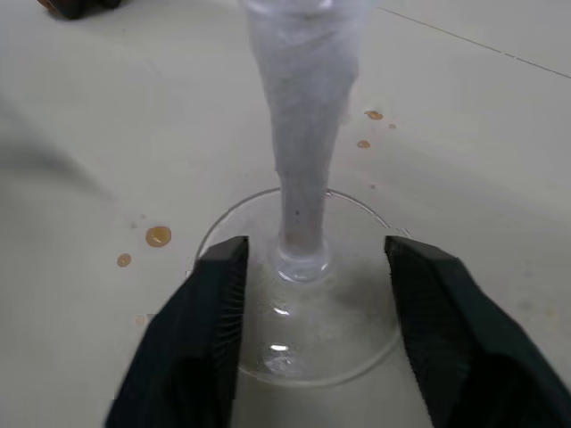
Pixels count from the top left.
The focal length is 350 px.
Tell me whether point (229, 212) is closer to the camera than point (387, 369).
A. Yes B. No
B.
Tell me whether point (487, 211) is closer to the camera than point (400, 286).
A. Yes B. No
B.
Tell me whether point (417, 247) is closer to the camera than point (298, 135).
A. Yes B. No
B.
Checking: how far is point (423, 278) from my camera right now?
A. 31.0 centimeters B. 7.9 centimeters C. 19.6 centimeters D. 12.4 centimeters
B.
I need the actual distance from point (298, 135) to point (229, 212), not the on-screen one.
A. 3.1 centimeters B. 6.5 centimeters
B.
